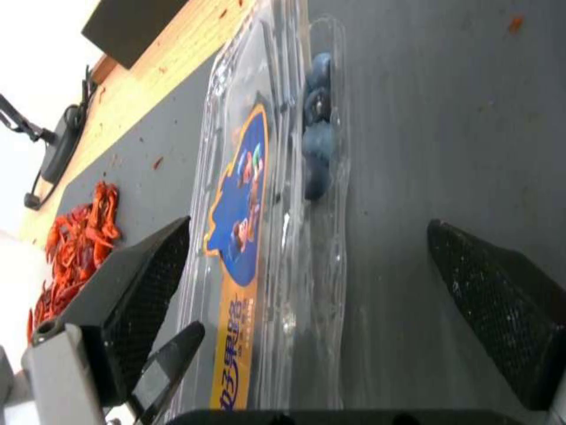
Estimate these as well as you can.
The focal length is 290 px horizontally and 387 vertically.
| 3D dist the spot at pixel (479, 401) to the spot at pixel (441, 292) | 3.1 cm |
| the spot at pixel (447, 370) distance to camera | 10.8 cm |
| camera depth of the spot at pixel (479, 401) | 10.0 cm |
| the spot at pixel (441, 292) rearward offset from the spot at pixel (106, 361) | 4.8 cm |
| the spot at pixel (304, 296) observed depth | 15.3 cm |
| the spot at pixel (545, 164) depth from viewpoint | 10.7 cm |
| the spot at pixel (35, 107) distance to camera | 78.3 cm |
